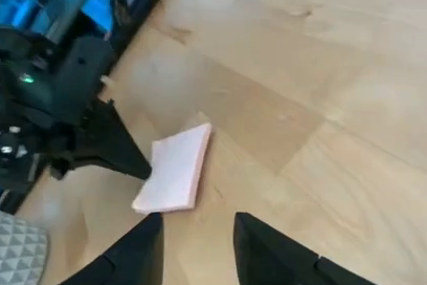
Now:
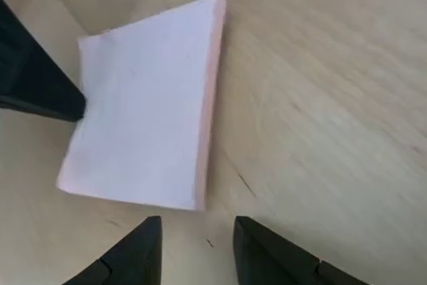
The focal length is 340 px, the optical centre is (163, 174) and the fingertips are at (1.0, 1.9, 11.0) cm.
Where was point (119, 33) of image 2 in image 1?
[169, 139]
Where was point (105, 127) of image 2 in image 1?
[160, 178]
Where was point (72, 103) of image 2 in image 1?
[145, 168]
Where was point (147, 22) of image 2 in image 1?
[179, 134]
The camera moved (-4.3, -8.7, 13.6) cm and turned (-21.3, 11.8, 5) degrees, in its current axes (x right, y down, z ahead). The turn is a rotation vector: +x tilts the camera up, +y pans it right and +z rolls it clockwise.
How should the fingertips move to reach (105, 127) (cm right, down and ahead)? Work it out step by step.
Match in image 1: (160, 178)
Lens distortion: small
Corrected for the turn = (160, 178) rotated by (21.3, -11.8, -5) degrees = (80, 48)
Disparity in y = 48 - 127 = -79 px
Pixels from centre = 48 - 174 = -126 px
Depth = (focal length × move down - pixels from centre × move ahead) / disparity = (340 × (-8.7) - (-126) × 13.6) / (-79) = (-2958 - (-1713.6)) / (-79) = -1244.4 / (-79) = 15.8 cm
Right of the camera = (x - centre x) × depth / focal length = (105 - 163) × 15.8 / 340 = -2.7 cm
Down from the camera = (y - centre y) × depth / focal length = (127 - 174) × 15.8 / 340 = -2.2 cm
From the fingertips = (right, down, depth) - fingertips = (-2.7, -2.2, 15.8) - (1.0, 1.9, 11.0) = (-3.7, -4.1, 4.8) cm
Between the fingers? no
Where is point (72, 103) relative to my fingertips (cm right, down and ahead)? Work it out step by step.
Match in image 1: (145, 168)
Lens distortion: small
Corrected for the turn = (145, 168) rotated by (21.3, -11.8, -5) degrees = (61, 37)
Disparity in y = 37 - 103 = -66 px
Pixels from centre = 37 - 174 = -137 px
Depth = (focal length × move down - pixels from centre × move ahead) / disparity = (340 × (-8.7) - (-137) × 13.6) / (-66) = (-2958 - (-1863.2)) / (-66) = -1094.8 / (-66) = 16.6 cm
Right of the camera = (x - centre x) × depth / focal length = (72 - 163) × 16.6 / 340 = -4.4 cm
Down from the camera = (y - centre y) × depth / focal length = (103 - 174) × 16.6 / 340 = -3.5 cm
From the fingertips = (right, down, depth) - fingertips = (-4.4, -3.5, 16.6) - (1.0, 1.9, 11.0) = (-5.4, -5.4, 5.6) cm
Between the fingers? no
